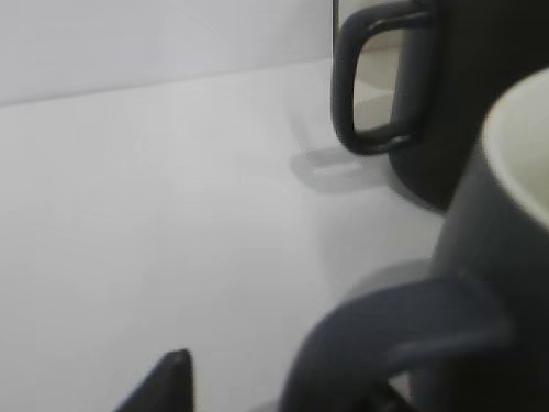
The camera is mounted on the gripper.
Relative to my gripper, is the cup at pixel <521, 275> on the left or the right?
Right, that's it.

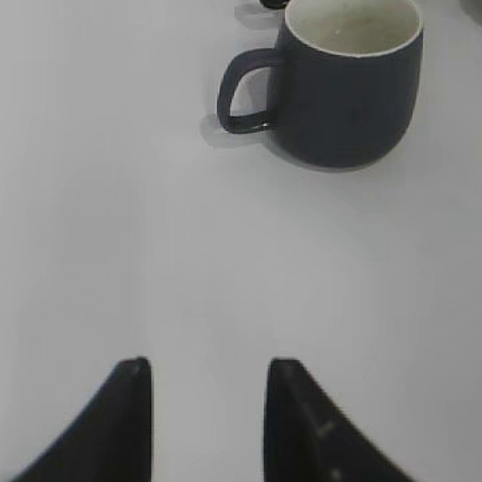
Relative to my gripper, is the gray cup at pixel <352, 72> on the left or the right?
Right, that's it.

